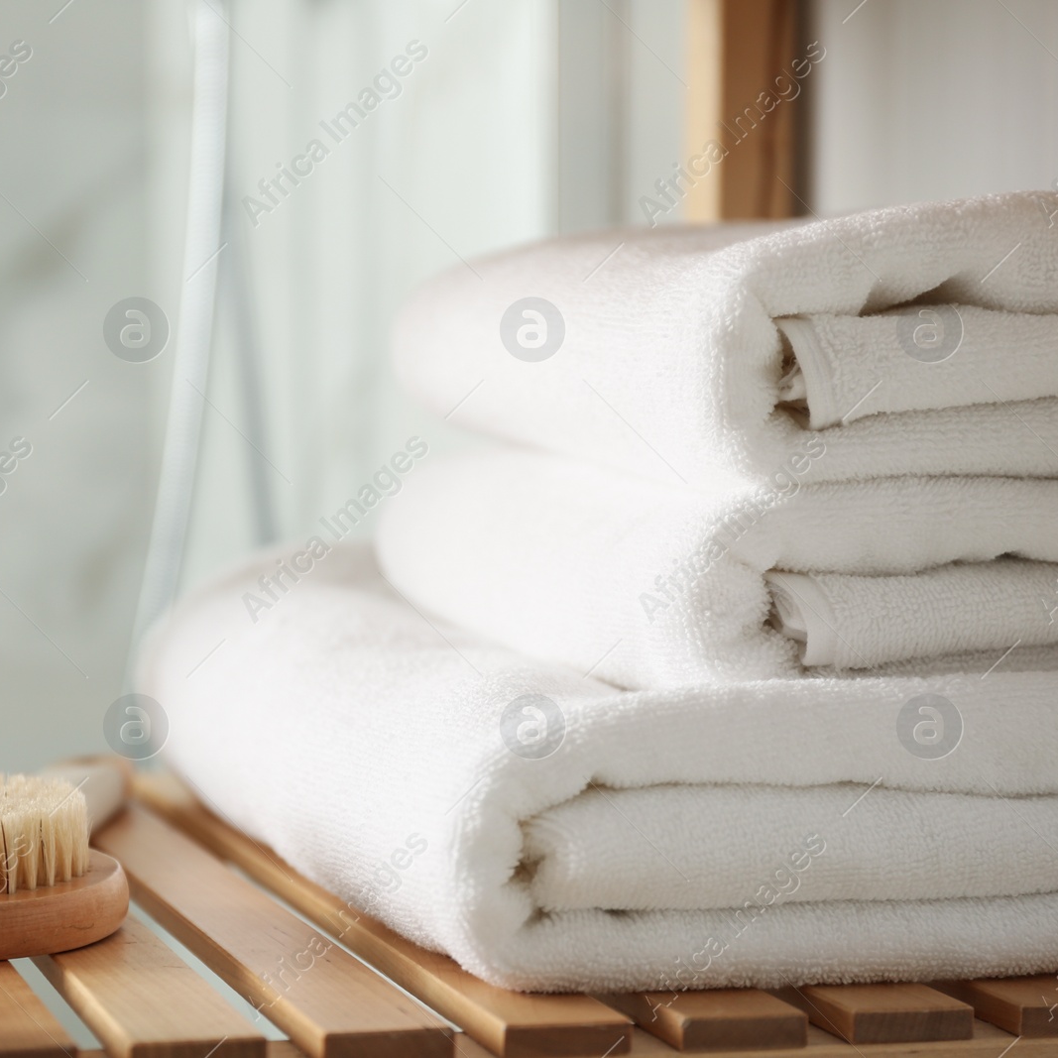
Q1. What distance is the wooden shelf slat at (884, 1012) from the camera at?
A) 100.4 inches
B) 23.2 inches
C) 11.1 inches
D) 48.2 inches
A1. B

